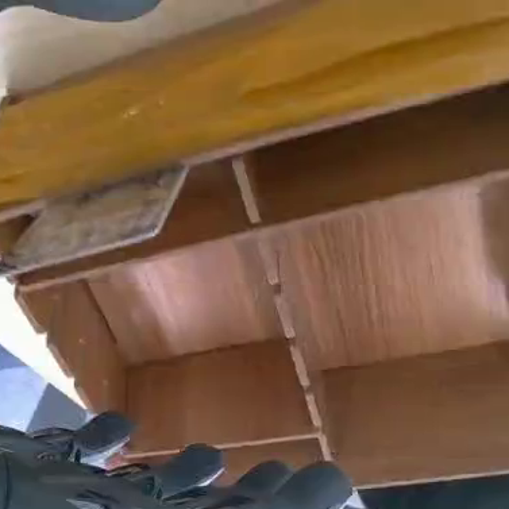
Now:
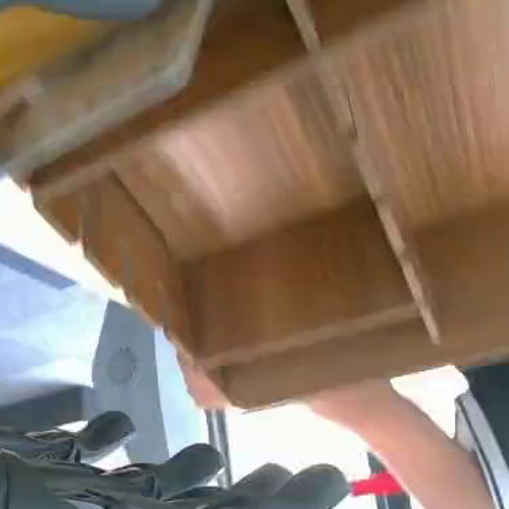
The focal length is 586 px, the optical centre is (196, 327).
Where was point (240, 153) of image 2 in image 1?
[192, 284]
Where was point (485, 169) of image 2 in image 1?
[382, 332]
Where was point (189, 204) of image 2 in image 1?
[144, 319]
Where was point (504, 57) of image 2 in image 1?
[400, 253]
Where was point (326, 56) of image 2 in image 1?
[266, 229]
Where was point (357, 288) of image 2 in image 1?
[269, 410]
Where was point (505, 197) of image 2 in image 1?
[397, 357]
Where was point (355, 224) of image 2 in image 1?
[276, 358]
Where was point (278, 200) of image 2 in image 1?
[217, 327]
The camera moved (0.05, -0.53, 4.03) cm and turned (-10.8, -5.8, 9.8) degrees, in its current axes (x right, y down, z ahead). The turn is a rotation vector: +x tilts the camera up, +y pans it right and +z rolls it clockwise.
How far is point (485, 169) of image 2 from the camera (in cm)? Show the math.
In image 1: (382, 332)
Lens distortion: small
With the camera's turn undone = (382, 332) rotated by (10.8, 5.8, -9.8) degrees = (443, 179)
Disparity in x = 443 - 485 = -42 px
Pixels from centre = 443 - 196 = 247 px
Depth = (focal length * move right - pixels from centre * move ahead) / disparity = (586 * 0.05 - 247 * 4.03) / (-42) = (29.3 - 995.41) / (-42) = -966.11 / (-42) = 23.0 cm
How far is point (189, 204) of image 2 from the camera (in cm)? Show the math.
In image 1: (144, 319)
Lens distortion: small
With the camera's turn undone = (144, 319) rotated by (10.8, 5.8, -9.8) degrees = (193, 212)
Disparity in y = 212 - 204 = 8 px, too small to triangulate
Estimated depth ≈ 24.5 cm
